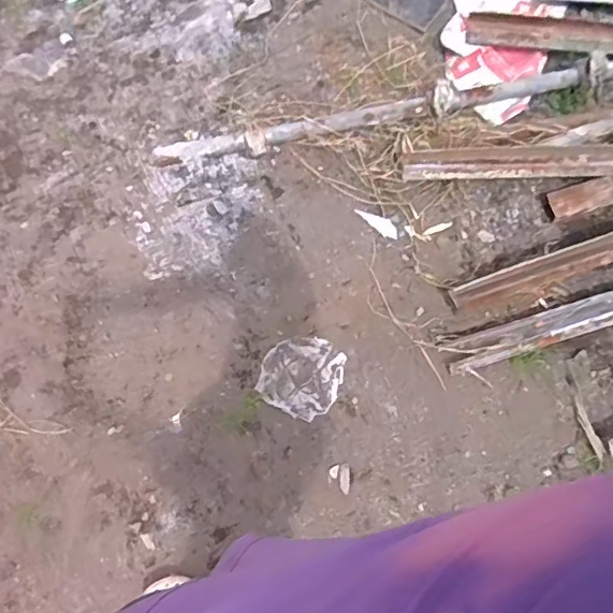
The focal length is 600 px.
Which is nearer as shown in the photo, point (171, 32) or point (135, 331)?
point (135, 331)

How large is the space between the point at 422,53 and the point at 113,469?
1501 mm

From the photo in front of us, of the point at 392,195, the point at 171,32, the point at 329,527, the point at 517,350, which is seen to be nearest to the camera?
the point at 329,527

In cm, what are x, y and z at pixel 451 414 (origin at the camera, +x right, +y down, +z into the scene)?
(36.3, 27.5, 147.9)

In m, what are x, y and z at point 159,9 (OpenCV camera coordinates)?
(-0.461, -0.917, 2.001)

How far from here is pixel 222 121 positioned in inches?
69.87

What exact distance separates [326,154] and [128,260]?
0.620m

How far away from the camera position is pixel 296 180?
1725 mm

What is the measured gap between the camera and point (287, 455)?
1421 millimetres

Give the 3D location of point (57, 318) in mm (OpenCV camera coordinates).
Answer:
(-645, 36, 1557)

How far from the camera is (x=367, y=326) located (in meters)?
1.559

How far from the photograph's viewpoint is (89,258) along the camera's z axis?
1624mm

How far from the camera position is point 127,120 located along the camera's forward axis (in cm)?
180.3

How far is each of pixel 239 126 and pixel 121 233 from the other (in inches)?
17.77

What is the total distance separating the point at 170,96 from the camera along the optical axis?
6.020 ft

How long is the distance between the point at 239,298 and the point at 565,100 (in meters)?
1.149

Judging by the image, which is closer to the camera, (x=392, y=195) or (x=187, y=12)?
(x=392, y=195)

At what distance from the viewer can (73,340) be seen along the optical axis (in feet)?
5.031

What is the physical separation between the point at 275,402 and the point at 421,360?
39.1 centimetres

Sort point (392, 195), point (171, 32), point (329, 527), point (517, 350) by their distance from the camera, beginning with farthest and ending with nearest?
point (171, 32), point (392, 195), point (517, 350), point (329, 527)

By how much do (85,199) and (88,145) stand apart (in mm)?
178

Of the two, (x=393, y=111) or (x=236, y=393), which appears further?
(x=393, y=111)

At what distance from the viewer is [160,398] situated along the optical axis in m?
1.470
